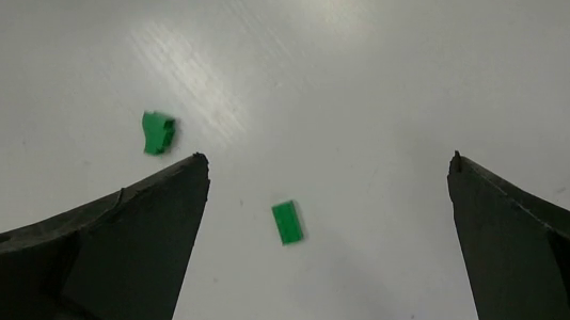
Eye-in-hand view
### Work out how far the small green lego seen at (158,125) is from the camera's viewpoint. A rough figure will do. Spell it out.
Thirty-three centimetres

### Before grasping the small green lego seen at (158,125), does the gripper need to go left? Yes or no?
Yes

